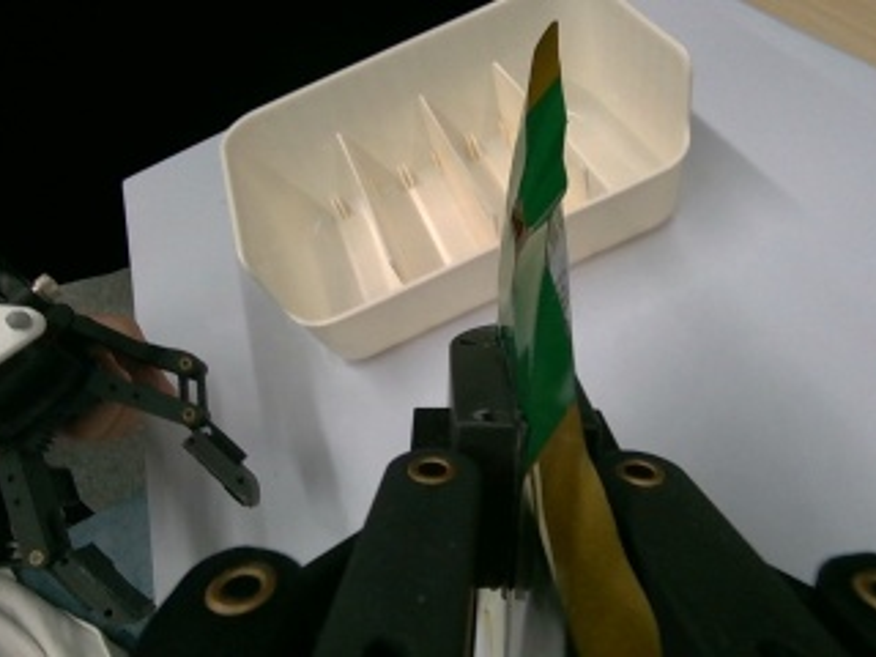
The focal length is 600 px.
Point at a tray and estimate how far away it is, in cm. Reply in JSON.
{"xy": [450, 192], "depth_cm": 39.9}
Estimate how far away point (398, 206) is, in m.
0.40
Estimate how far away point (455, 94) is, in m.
0.38
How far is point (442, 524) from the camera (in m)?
0.06
